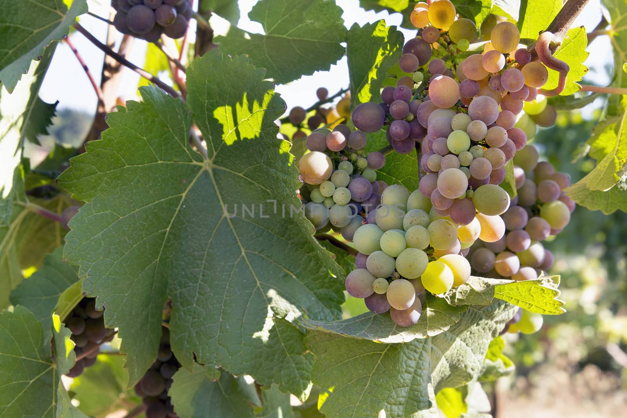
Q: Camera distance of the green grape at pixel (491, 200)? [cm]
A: Somewhere near 26.8 centimeters.
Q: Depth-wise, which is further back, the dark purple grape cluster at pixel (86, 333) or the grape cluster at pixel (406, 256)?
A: The dark purple grape cluster sits farther back.
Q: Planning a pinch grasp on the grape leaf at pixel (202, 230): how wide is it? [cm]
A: I'd estimate 9.8 centimeters.
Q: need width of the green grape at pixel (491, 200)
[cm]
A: Looks like 1.4 centimeters.
